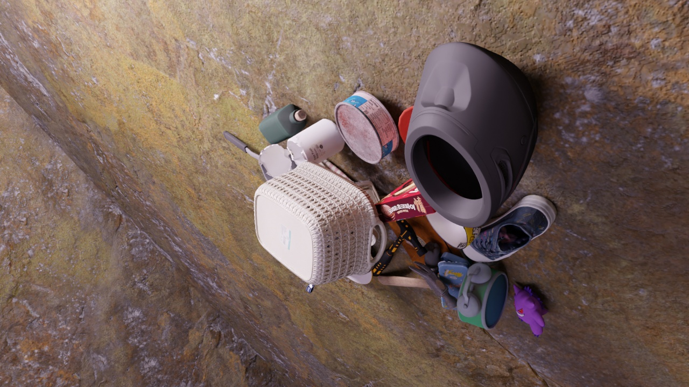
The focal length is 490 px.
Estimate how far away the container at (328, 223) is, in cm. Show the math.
Edges: (255, 224), (384, 225)
Physical size parallel to the image plane ≈ 23.9 cm
Size in pixels = sqrt((384 - 255)^2 + (225 - 224)^2) = 129 px
Distance = focal length * physical size / size in pixels = 490 * 23.9 / 129 = 90.8 cm
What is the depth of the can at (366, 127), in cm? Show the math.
Edges: (346, 98), (387, 155)
Physical size parallel to the image plane ≈ 12.9 cm
Size in pixels = sqrt((387 - 346)^2 + (155 - 98)^2) = 70 px
Distance = focal length * physical size / size in pixels = 490 * 12.9 / 70 = 90.3 cm
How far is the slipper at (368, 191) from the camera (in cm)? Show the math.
Edges: (324, 160), (376, 241)
Physical size parallel to the image plane ≈ 22.3 cm
Size in pixels = sqrt((376 - 324)^2 + (241 - 160)^2) = 96 px
Distance = focal length * physical size / size in pixels = 490 * 22.3 / 96 = 113.8 cm
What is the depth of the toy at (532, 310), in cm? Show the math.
Edges: (513, 288), (544, 323)
Physical size parallel to the image plane ≈ 9.4 cm
Size in pixels = sqrt((544 - 513)^2 + (323 - 288)^2) = 47 px
Distance = focal length * physical size / size in pixels = 490 * 9.4 / 47 = 98.0 cm
